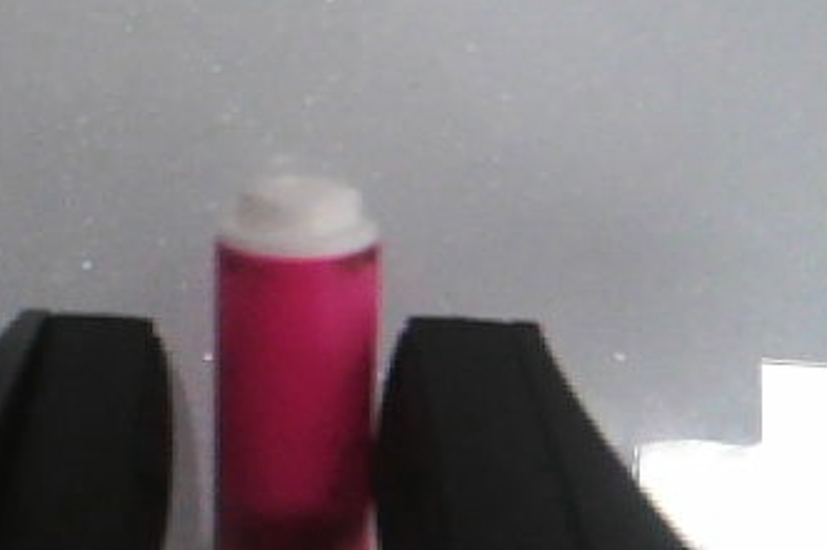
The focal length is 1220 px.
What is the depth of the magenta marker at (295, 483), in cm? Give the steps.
Real size ≈ 1.5 cm
Opposite edges: (216, 483), (371, 483)
Size in pixels = 371 - 216 = 155 px
Distance from the camera = focal length × real size / size in pixels = 1220 × 1.5 / 155 = 11.8 cm
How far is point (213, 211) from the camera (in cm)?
12.4
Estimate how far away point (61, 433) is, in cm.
9.3
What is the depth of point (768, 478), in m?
0.128
